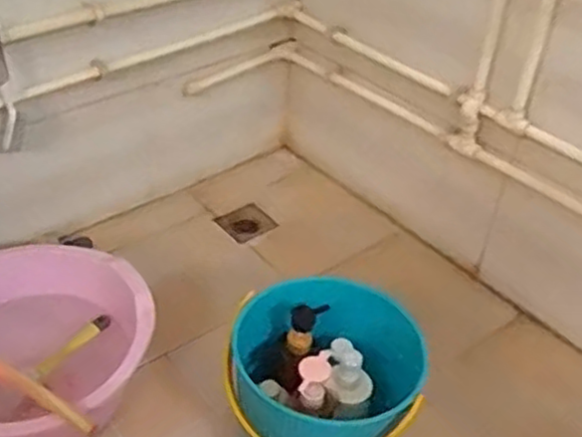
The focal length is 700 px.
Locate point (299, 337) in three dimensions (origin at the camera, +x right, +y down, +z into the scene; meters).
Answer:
(0.009, 0.174, 1.037)

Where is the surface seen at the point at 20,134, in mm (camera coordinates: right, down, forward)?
(-482, -149, 1203)

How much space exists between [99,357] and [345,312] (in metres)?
0.42

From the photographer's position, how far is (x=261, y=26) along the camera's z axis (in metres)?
1.50

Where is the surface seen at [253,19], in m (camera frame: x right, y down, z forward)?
(-0.084, -0.420, 1.480)

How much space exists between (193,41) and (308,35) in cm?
28.6

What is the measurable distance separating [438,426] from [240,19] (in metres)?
0.87

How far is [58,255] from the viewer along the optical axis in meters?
1.19

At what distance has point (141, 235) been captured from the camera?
1.50m

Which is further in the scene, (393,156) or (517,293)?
(393,156)

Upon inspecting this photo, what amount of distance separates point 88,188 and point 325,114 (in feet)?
1.95

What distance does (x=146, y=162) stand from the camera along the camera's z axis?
149.3 cm

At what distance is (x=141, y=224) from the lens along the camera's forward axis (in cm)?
151.0

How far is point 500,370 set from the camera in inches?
50.72

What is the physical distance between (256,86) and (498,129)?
0.56 m

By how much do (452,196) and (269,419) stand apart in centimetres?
94.7

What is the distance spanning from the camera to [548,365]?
1.32m

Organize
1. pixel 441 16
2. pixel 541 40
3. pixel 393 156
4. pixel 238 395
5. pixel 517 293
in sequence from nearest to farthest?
pixel 238 395 < pixel 541 40 < pixel 517 293 < pixel 441 16 < pixel 393 156

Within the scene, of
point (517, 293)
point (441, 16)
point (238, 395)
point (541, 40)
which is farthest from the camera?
point (441, 16)

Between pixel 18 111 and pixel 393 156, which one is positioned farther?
pixel 393 156

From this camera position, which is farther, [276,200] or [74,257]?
[276,200]

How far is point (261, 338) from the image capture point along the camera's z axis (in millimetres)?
1044

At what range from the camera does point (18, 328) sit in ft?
3.85
